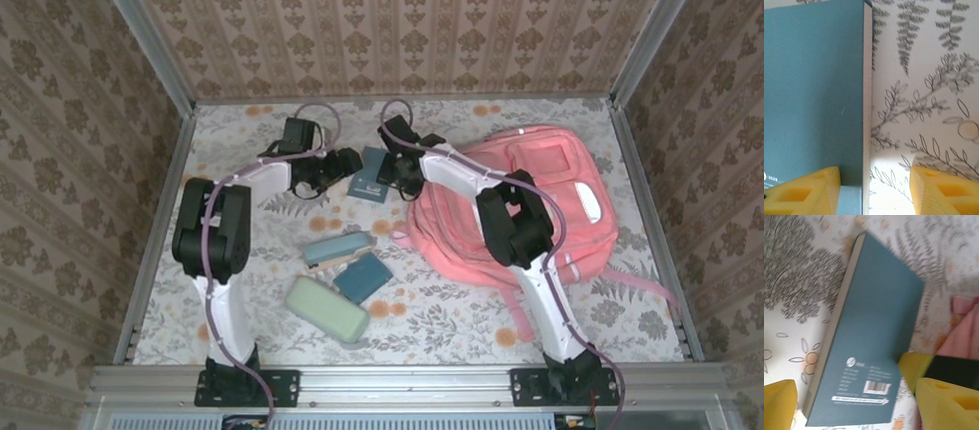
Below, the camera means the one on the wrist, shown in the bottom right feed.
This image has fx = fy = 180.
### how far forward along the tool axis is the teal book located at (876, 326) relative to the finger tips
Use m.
Roughly 0.059 m.

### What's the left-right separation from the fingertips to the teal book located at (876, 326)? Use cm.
Right by 1.7 cm.

